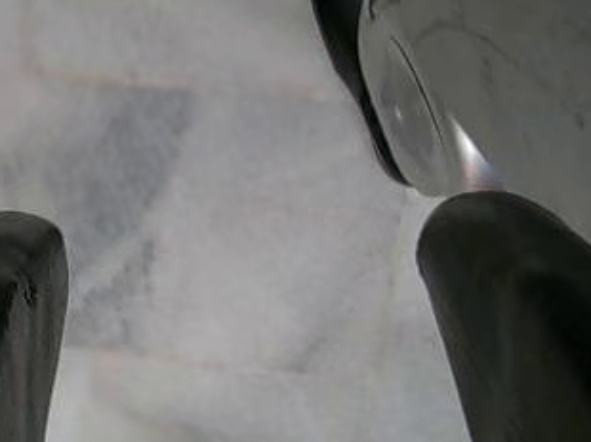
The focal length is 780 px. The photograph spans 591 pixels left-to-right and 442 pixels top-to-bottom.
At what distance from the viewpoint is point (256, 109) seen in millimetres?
606

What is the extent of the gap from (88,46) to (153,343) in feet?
0.873

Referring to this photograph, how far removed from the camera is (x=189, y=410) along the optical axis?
0.707 meters

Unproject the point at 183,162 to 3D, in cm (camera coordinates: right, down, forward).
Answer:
(-9.1, -4.7, 62.1)

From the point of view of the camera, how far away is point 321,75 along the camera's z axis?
0.597 metres

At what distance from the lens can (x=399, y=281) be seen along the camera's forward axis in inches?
25.98

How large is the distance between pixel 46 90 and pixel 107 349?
0.239 metres

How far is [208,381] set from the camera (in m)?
0.696

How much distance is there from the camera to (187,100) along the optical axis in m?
0.602

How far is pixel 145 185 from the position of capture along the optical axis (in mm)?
628

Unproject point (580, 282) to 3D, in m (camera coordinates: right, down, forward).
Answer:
(0.027, 0.006, 0.078)

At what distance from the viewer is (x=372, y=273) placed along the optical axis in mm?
658

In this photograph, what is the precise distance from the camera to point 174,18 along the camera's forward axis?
580 mm

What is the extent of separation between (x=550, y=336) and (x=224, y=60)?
540 millimetres

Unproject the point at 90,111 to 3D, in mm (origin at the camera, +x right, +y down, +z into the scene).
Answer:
(-165, -88, 604)
